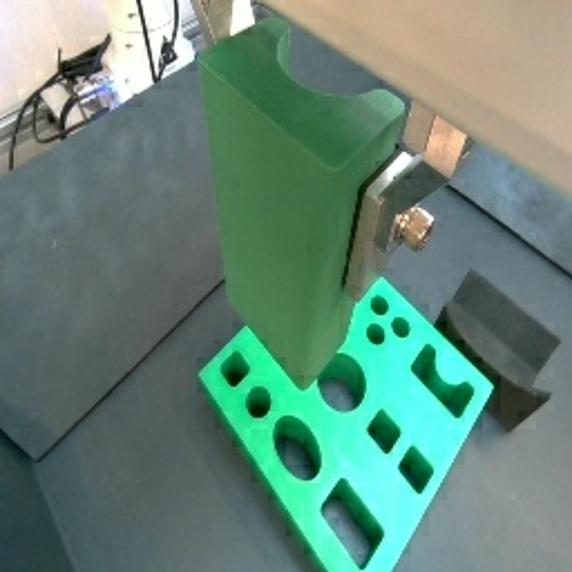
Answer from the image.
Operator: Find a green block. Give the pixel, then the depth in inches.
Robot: <338, 439>, 13.7 inches
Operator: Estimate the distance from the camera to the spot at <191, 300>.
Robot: 18.6 inches
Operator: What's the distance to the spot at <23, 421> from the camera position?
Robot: 15.4 inches
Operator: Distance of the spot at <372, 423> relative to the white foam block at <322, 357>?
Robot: I can't find the white foam block in this picture.
